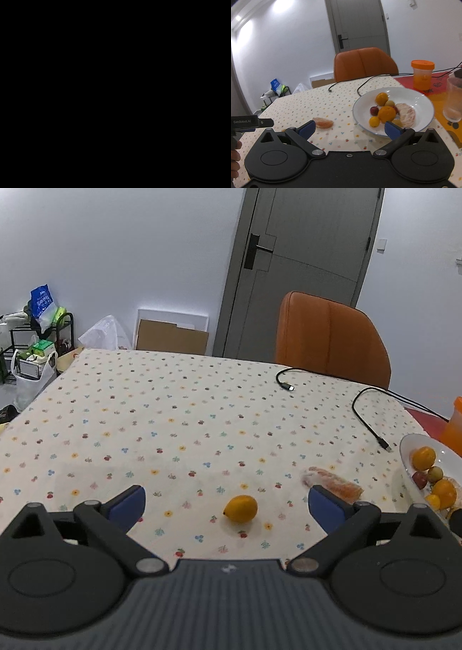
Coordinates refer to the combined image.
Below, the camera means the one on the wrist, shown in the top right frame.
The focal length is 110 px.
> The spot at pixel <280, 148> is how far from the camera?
0.052 m.
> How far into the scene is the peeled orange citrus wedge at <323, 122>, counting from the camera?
0.270 m.
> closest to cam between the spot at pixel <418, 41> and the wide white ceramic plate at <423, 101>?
The wide white ceramic plate at <423, 101>.
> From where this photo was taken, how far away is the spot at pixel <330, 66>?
1.689 m.
